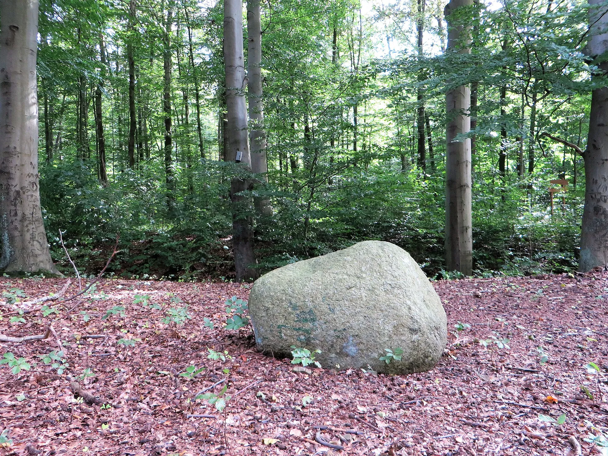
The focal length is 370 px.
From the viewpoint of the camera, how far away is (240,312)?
402 cm

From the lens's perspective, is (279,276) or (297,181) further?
(297,181)

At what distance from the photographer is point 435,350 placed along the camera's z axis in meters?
3.05

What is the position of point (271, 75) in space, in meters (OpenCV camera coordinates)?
(-0.83, -3.92, 9.54)

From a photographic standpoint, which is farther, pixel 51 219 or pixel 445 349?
pixel 51 219

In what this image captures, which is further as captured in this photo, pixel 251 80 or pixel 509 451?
pixel 251 80

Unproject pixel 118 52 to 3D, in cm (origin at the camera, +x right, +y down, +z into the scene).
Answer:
(-808, -766, 1620)

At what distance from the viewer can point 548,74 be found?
5.28 metres

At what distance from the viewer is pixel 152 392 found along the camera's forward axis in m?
2.49

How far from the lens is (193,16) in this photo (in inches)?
529

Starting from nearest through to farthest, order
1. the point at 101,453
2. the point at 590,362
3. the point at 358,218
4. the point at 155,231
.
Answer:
the point at 101,453, the point at 590,362, the point at 358,218, the point at 155,231

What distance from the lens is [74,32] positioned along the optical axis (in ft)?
31.5

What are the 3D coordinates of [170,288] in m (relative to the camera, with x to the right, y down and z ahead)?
(-2.17, 0.98, 6.03)

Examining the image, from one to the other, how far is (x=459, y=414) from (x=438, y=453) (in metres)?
0.48

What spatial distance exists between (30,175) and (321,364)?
5949mm

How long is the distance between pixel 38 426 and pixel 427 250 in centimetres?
853

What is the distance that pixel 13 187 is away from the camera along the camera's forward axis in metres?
5.98

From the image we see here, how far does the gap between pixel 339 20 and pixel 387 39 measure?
8315mm

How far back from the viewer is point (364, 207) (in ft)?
26.9

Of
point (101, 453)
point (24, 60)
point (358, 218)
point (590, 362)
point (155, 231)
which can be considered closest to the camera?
point (101, 453)

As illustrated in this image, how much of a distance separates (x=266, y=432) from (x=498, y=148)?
35.1ft

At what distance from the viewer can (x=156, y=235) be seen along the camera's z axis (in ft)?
32.1

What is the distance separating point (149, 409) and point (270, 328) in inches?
41.4
